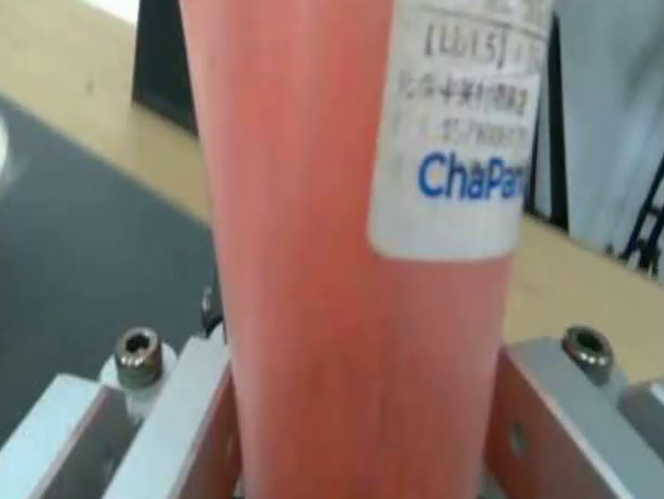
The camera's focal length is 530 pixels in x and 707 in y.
If I'm looking through this camera, how far away is the surface at (584, 291)?
[1] 268 mm [2] 173 mm [3] 111 mm [4] 416 mm
4
Report the depth value at the surface at (593, 112).
[1] 1376 mm [2] 2468 mm [3] 4427 mm
2
How far off is the surface at (114, 120) from whoever took this picture?
[1] 403 mm [2] 870 mm
1
Quick check: how far is the surface at (114, 120) from the surface at (140, 184)?
[1] 89 mm [2] 158 mm
1
